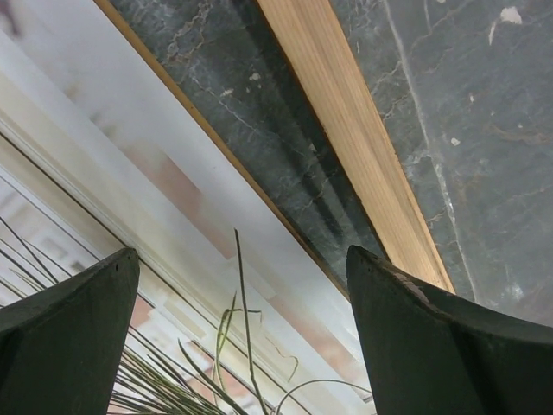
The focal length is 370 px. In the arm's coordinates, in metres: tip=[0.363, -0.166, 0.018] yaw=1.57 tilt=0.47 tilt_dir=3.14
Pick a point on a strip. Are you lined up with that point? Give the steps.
Strip: at (301, 19)
Spot straight below the gripper: (240, 247)
Error right in the picture ~ 0.020 m
Error up in the picture ~ 0.084 m
Picture right, in the arm's axes = (cos(yaw), sin(yaw)) = (cos(1.57), sin(1.57)) = (0.001, 1.000)
Picture up, in the arm's axes = (-sin(yaw), cos(yaw)) = (-1.000, 0.001)
Move = error right * picture right + error up * picture up = 0.020 * (0.001, 1.000) + 0.084 * (-1.000, 0.001) = (-0.084, 0.020) m
New position = tip + move = (0.363, -0.166) + (-0.084, 0.020) = (0.279, -0.146) m
Length of the move = sqrt((-0.084)**2 + 0.020**2) = 0.086 m
Lined up (within 0.02 m)? 0.086 >= 0.02, so no
